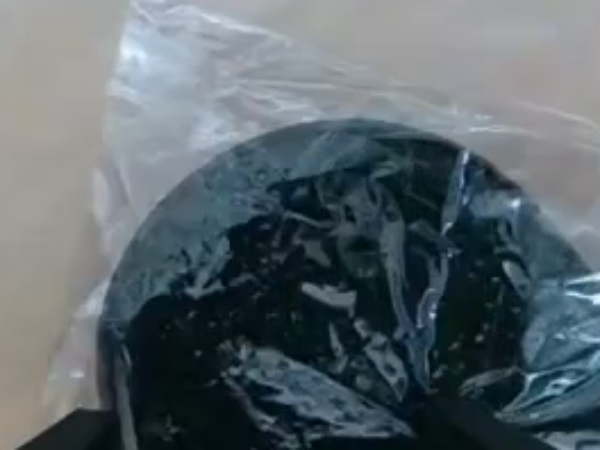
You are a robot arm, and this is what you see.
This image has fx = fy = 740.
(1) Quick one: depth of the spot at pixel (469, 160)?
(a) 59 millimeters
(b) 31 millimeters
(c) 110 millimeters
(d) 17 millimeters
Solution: c
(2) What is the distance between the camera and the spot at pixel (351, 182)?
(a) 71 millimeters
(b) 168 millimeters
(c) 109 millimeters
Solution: c
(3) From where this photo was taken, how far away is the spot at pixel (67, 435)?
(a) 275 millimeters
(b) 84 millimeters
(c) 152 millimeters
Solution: b
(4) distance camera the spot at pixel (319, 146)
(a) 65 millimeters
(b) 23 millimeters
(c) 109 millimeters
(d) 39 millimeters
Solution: c
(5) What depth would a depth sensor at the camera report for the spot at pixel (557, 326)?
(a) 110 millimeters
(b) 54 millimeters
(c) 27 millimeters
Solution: a
